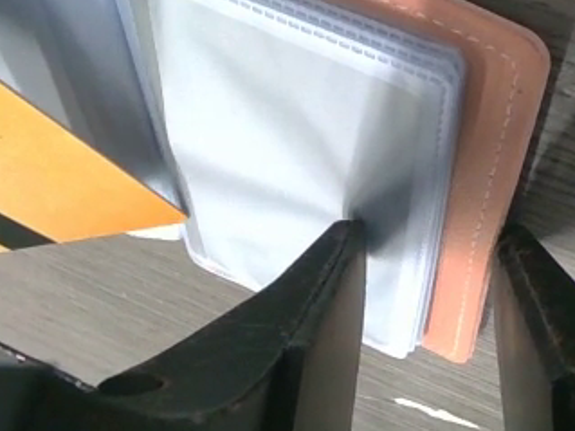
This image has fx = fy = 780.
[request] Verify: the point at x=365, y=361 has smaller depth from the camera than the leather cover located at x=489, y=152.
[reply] no
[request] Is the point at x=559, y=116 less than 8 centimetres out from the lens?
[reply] no
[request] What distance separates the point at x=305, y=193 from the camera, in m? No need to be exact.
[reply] 0.15 metres
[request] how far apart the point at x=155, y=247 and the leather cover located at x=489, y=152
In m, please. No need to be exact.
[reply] 0.13 metres
